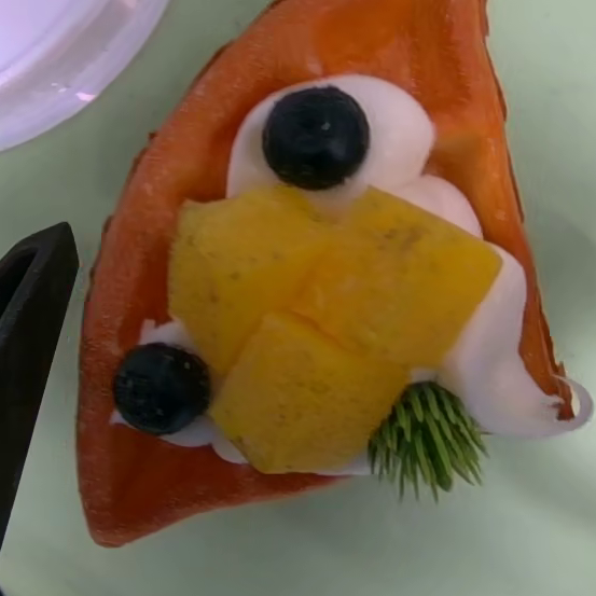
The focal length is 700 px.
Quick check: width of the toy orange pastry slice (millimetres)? 64 mm
